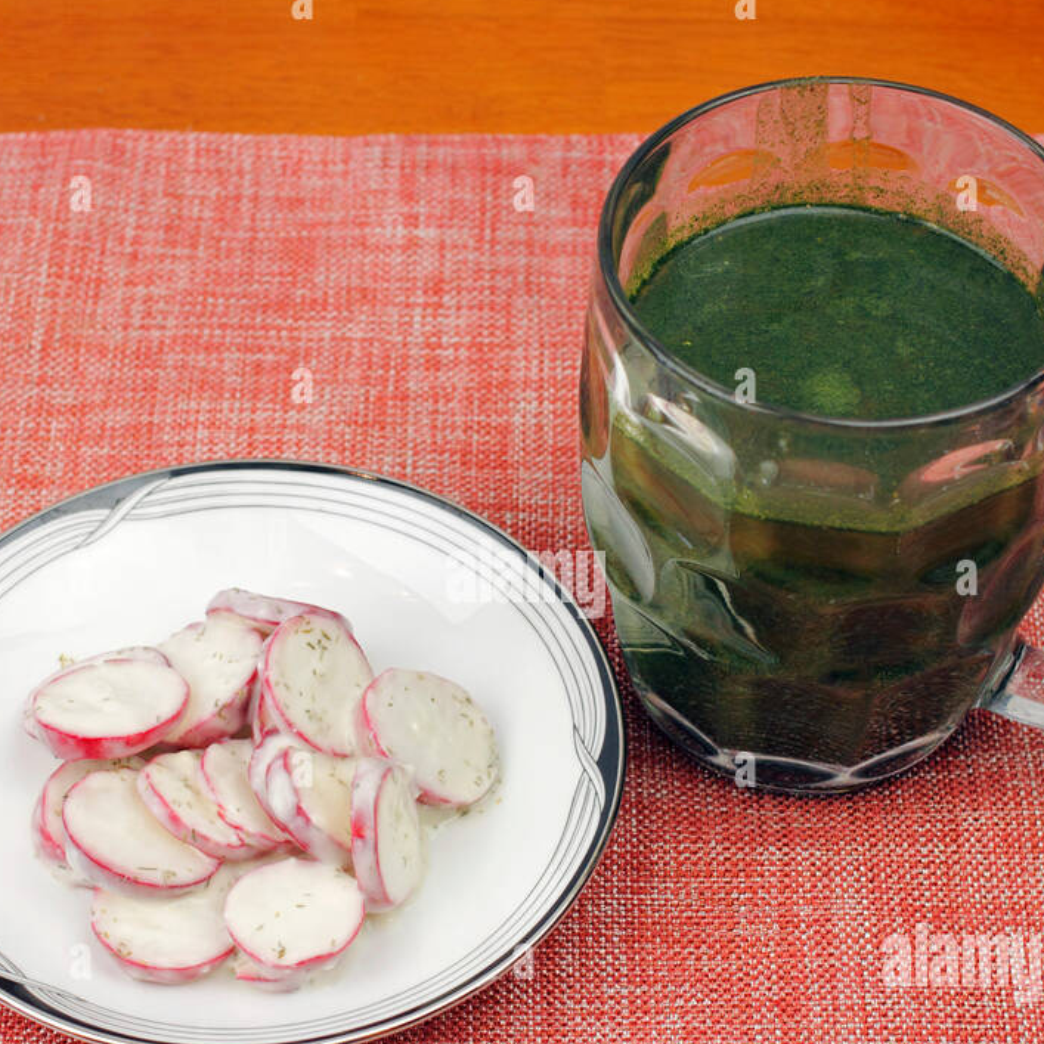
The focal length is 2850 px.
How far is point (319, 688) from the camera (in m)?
0.575
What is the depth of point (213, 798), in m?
0.561
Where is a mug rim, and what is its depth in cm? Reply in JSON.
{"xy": [814, 417], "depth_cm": 51.6}
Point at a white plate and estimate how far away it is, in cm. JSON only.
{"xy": [141, 600], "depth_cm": 61.2}
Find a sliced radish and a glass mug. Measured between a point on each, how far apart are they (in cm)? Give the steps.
Sliced radish: pixel (108, 706), depth ≈ 57.2 cm
Glass mug: pixel (873, 517), depth ≈ 52.9 cm
Difference in the image plane ≈ 15.3 cm
Depth difference = 57.2 − 52.9 = 4.3 cm
Distance = √(difference in the image plane² + depth difference²) = √(15.3² + 4.3²) = 15.9 cm
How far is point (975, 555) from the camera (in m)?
0.544
